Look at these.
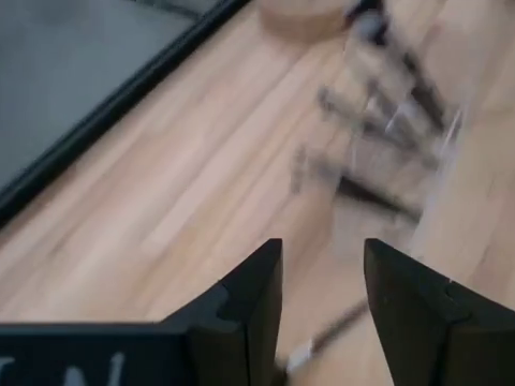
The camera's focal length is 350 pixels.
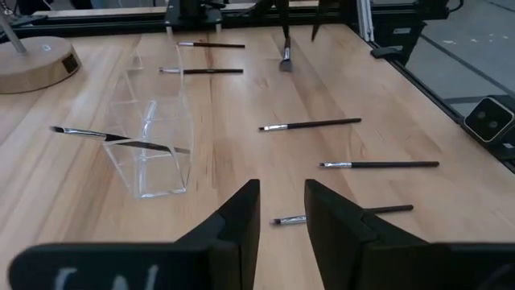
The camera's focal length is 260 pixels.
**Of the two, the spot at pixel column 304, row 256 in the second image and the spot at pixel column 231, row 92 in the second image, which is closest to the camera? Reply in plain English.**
Looks like the spot at pixel column 304, row 256 in the second image.

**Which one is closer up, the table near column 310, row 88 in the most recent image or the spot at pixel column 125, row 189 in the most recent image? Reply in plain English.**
The spot at pixel column 125, row 189 in the most recent image, by the look of it.

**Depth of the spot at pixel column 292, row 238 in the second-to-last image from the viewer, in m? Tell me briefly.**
Somewhere near 0.291 m.

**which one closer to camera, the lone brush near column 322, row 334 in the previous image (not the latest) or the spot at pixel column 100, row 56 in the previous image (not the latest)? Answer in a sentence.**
That would be the lone brush near column 322, row 334 in the previous image (not the latest).

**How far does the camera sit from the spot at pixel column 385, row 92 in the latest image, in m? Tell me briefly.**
0.411 m or so.

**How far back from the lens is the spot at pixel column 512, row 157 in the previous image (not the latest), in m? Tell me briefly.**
Somewhere near 0.288 m.

